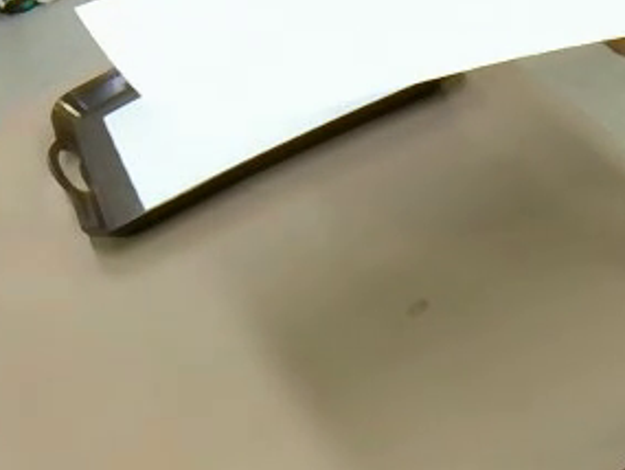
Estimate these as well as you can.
In the depth comparison of the spot at pixel <202, 280> and the spot at pixel <601, 374>, the closer one is the spot at pixel <601, 374>.
The depth of the spot at pixel <20, 14> is 139.6 inches.
The spot at pixel <527, 135> lies at roughly 27.1 inches from the camera.
